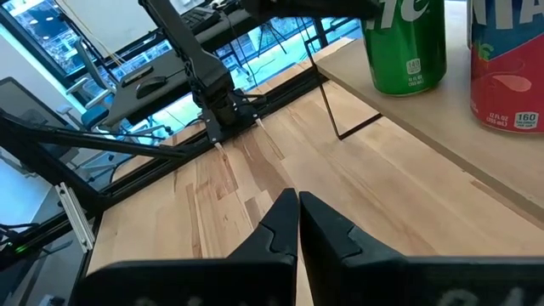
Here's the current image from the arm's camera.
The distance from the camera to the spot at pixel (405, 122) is 238 mm.
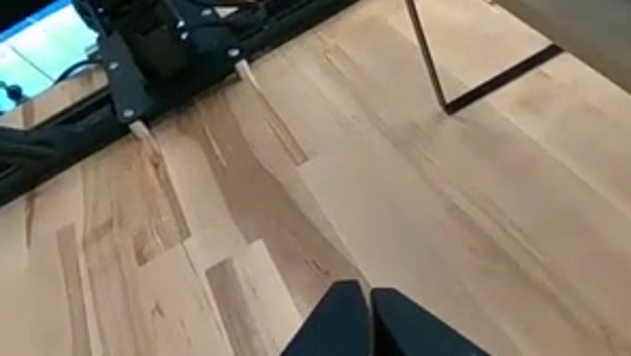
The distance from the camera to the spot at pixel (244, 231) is 475 mm.
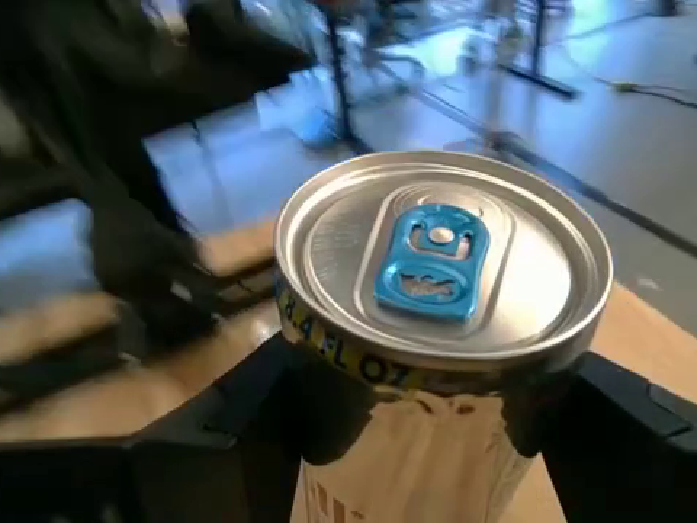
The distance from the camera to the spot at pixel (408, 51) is 3177 mm.
